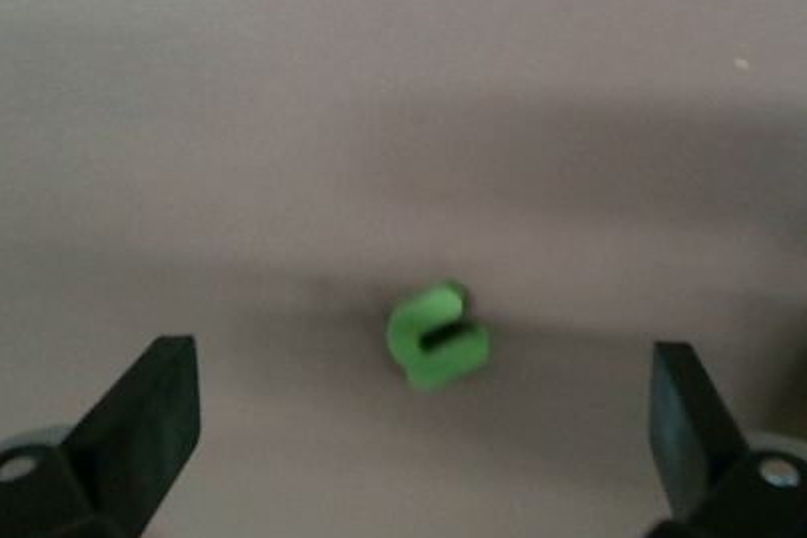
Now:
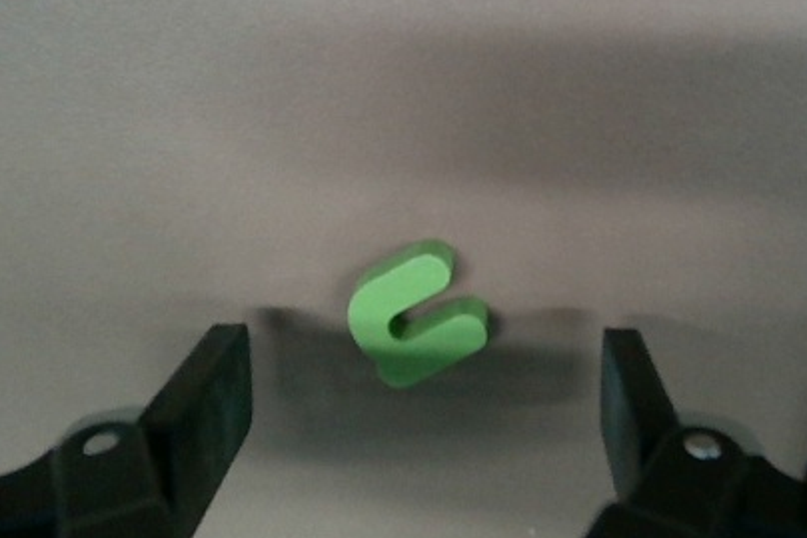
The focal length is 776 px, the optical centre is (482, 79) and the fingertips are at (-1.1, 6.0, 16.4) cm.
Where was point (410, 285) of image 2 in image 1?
[432, 312]
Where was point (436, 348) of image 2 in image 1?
[452, 361]
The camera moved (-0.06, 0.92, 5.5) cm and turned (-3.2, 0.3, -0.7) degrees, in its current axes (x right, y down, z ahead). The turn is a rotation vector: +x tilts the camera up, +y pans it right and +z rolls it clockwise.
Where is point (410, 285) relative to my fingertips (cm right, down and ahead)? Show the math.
Match in image 1: (432, 312)
Lens distortion: small
Without the rotation = (432, 312) rotated by (3.2, -0.3, 0.7) degrees = (426, 265)
Disparity in y = 265 - 285 = -20 px
Pixels from centre = 265 - 79 = 186 px
Depth = (focal length * move down - pixels from centre * move ahead) / disparity = (776 * 0.92 - 186 * 5.5) / (-20) = (713.92 - 1023) / (-20) = -309.08 / (-20) = 15.5 cm
Right of the camera = (x - centre x) * depth / focal length = (410 - 482) * 15.5 / 776 = -1.4 cm
Down from the camera = (y - centre y) * depth / focal length = (285 - 79) * 15.5 / 776 = 4.1 cm
From the fingertips = (right, down, depth) - fingertips = (-1.4, 4.1, 15.5) - (-1.1, 6.0, 16.4) = (-0.3, -1.9, -0.9) cm
Between the fingers? no
